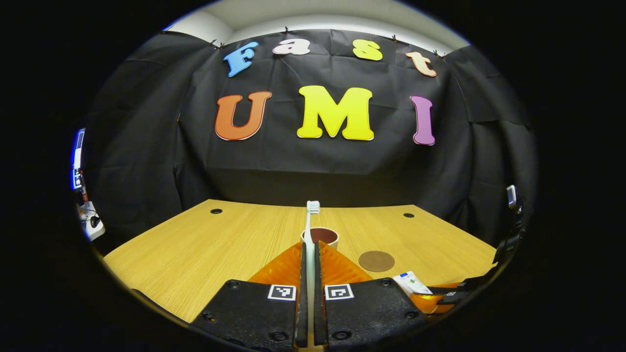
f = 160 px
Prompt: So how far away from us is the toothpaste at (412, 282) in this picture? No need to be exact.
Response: around 0.20 m

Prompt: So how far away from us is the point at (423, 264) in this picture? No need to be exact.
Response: around 0.25 m

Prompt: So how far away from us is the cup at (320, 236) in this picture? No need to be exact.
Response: around 0.29 m

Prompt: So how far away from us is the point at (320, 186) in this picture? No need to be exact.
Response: around 0.65 m

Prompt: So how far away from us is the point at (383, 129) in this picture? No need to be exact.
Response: around 0.62 m

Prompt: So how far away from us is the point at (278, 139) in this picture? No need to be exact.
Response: around 0.63 m

